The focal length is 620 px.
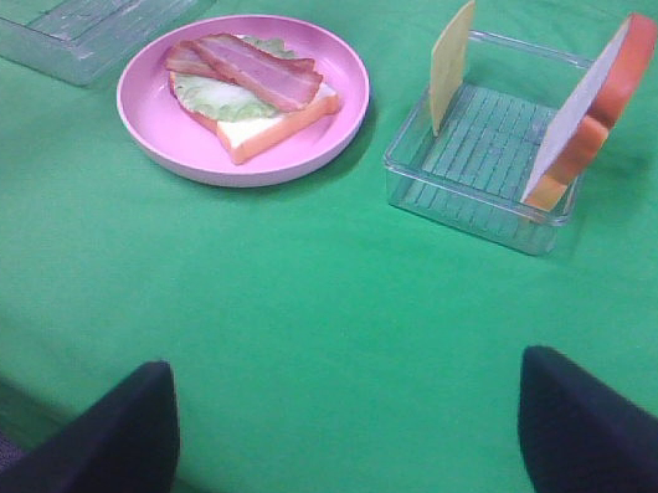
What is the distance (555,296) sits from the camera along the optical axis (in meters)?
0.416

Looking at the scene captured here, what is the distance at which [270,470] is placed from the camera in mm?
342

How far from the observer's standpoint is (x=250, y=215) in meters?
0.455

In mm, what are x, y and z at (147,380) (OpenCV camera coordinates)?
(-31, 23, 106)

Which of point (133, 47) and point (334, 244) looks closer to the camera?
point (334, 244)

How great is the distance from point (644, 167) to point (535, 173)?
11.1 cm

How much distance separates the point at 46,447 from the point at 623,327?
0.390 meters

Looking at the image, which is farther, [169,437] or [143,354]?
[143,354]

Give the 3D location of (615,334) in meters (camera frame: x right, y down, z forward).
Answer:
(0.183, 0.056, 0.399)

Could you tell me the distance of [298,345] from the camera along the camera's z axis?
38.9 centimetres

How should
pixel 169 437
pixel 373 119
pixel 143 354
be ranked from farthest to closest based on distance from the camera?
pixel 373 119, pixel 143 354, pixel 169 437

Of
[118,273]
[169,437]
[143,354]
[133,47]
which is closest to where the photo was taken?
[169,437]

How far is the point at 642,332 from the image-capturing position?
1.315ft

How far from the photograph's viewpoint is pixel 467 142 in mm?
509

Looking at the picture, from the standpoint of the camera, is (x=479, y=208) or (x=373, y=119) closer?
(x=479, y=208)

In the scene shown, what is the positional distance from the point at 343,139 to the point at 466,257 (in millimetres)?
129

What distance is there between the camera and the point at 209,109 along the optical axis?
0.492m

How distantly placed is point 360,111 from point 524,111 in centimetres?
15.1

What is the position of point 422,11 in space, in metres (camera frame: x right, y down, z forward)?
(0.096, -0.240, 0.631)

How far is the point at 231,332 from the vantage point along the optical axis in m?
0.394

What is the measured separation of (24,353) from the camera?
386 mm

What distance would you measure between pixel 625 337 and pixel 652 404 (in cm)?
4.5

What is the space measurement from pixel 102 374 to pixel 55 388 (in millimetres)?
28
